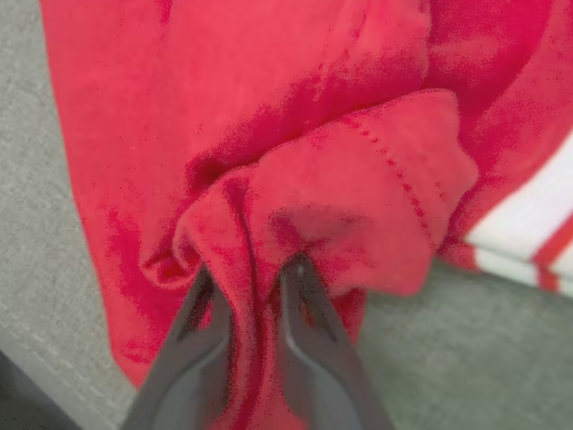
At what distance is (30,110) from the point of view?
15.5cm

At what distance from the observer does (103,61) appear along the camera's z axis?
0.463 feet

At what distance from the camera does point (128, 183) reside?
0.443ft

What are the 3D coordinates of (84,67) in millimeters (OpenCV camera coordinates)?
(-58, -42, 142)

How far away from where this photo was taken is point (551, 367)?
0.107 m

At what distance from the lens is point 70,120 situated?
14.1 cm

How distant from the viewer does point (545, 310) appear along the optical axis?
0.362 ft

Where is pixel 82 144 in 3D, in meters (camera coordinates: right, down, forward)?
(-0.058, -0.020, 0.139)

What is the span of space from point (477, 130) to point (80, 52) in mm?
109

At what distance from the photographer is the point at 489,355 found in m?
0.110

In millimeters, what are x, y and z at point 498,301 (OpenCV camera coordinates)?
(46, 19, 113)

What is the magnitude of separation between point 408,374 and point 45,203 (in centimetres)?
11.3

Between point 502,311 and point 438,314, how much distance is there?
1.3cm

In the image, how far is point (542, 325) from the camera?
0.110m

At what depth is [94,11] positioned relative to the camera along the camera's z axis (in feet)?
0.469
